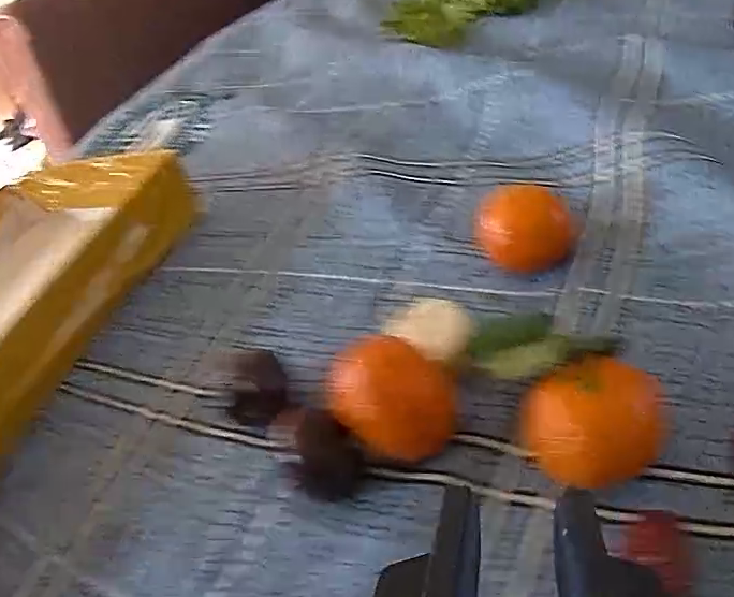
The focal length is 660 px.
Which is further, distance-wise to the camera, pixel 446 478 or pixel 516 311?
pixel 516 311

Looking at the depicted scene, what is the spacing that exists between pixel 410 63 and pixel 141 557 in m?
0.345

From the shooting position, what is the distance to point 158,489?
0.227m

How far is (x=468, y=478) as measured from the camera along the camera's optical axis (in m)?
0.186

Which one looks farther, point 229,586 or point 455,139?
point 455,139

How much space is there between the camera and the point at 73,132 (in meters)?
1.380

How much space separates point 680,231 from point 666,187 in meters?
0.022

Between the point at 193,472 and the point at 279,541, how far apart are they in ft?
0.167

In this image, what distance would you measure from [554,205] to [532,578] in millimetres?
136

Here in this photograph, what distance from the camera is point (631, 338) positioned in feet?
0.667

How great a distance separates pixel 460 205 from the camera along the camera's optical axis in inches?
11.49

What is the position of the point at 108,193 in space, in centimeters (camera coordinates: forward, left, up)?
(41.0, 17.3, 6.9)

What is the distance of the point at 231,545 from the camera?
0.197 m

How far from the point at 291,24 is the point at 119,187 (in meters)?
0.316

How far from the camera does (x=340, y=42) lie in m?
0.530

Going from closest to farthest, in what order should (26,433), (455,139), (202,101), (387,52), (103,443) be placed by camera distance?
(103,443) → (26,433) → (455,139) → (387,52) → (202,101)

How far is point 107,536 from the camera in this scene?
217mm

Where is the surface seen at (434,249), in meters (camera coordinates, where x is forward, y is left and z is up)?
(0.275, -0.028, 0.020)

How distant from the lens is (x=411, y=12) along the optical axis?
1.684 feet

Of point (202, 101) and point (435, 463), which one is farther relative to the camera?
point (202, 101)

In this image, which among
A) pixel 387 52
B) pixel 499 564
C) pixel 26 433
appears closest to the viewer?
pixel 499 564

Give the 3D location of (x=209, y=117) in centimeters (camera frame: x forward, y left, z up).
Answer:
(49.0, 12.5, 13.9)

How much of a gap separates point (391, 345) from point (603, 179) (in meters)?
0.135
